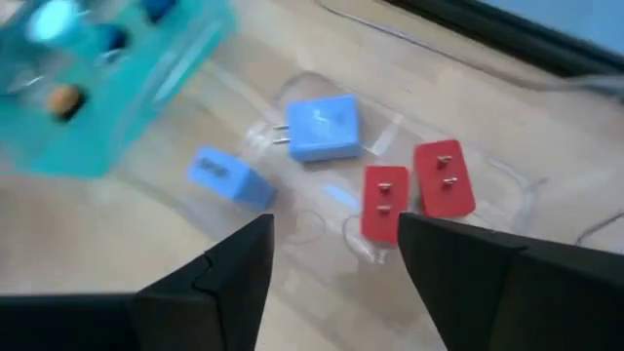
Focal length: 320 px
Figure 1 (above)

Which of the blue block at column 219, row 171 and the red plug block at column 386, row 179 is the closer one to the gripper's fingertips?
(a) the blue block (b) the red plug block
(b)
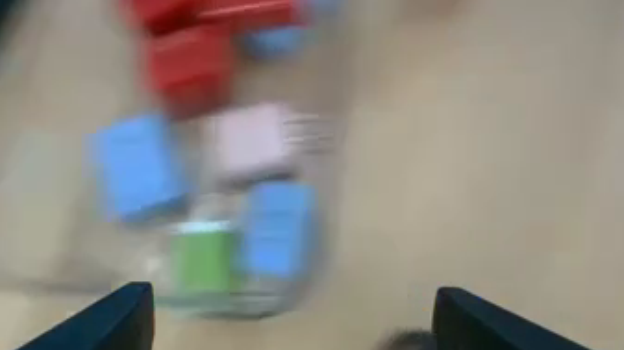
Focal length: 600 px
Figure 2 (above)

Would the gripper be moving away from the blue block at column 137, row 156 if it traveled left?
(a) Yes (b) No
(b)
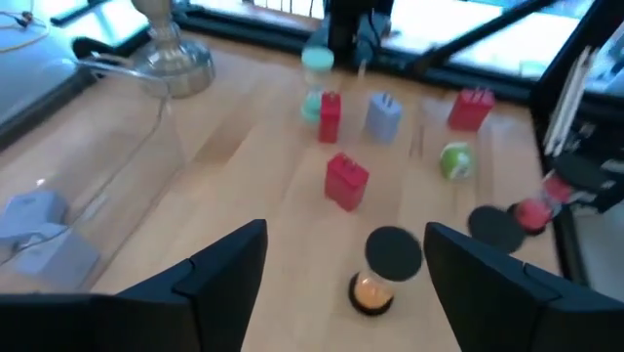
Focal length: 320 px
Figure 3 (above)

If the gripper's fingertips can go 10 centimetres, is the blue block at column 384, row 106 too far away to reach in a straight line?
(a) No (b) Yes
(b)
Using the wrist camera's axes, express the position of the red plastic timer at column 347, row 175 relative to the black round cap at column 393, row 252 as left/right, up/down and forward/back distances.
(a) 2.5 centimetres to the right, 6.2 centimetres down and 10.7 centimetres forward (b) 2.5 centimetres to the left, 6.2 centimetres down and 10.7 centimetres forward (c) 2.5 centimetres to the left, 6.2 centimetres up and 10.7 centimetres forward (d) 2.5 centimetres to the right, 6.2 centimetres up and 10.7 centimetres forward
(c)
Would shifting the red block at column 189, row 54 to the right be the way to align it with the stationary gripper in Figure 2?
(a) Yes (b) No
(a)
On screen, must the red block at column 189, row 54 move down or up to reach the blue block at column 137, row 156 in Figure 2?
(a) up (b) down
(b)
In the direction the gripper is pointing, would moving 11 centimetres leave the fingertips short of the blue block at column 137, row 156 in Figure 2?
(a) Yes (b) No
(a)
